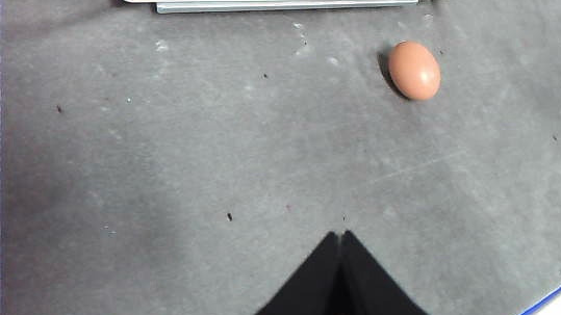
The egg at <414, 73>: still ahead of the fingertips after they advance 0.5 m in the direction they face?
no

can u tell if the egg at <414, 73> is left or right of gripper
Right, I think.

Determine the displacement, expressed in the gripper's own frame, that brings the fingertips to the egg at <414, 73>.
Shift 0.067 m right, 0.033 m down and 0.324 m forward.

